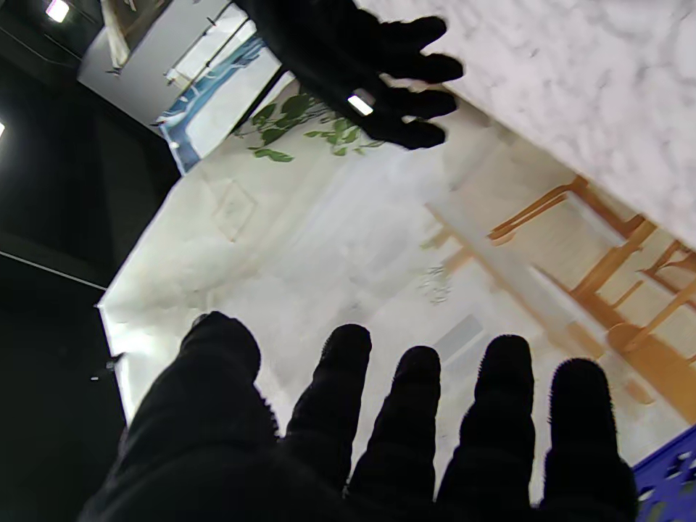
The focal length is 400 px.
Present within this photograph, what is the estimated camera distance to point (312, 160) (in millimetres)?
886

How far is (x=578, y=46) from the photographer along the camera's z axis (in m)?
0.338

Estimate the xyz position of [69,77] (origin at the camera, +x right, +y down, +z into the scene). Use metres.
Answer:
(-3.218, -2.123, 4.898)

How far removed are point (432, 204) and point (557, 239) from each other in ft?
0.780

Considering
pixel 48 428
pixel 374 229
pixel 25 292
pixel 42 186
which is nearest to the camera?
pixel 374 229

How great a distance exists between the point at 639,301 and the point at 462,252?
0.922ft

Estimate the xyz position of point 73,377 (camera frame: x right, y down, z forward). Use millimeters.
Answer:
(-2056, 879, 3081)

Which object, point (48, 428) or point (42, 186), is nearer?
point (48, 428)

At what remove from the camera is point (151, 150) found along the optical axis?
5128 millimetres

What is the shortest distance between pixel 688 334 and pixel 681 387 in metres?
0.071

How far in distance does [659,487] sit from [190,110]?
2.996 meters

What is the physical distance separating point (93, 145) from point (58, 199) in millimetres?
1055

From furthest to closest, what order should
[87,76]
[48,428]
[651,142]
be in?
[87,76], [48,428], [651,142]

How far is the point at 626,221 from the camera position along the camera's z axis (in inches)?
22.47

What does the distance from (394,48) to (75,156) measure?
4.868 meters

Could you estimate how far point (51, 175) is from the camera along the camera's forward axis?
151.26 inches

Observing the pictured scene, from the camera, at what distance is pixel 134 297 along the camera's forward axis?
3.826ft

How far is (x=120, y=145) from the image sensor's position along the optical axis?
4773 millimetres

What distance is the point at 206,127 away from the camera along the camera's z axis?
256.2 centimetres

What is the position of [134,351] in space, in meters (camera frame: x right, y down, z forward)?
(-0.567, 0.242, 1.089)

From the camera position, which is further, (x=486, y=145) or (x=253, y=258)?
(x=253, y=258)

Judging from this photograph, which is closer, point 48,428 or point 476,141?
point 476,141

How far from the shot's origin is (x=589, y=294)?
0.580 meters
